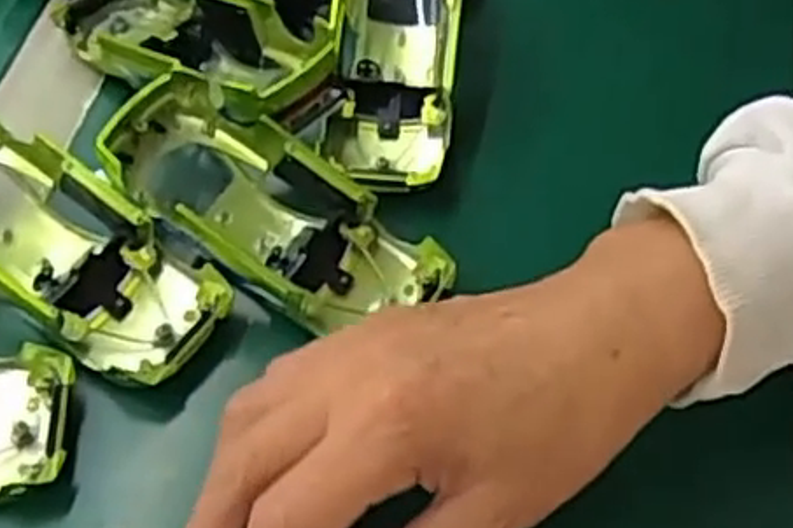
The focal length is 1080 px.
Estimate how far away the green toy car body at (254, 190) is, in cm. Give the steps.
Endpoints: (129, 97), (407, 307)
Real span ≈ 13.0 cm
Span in pixels = √((407 - 129)² + (307 - 97)²) = 348 px
Distance = focal length × real span / span in pixels = 1080 × 13.0 / 348 = 40.3 cm
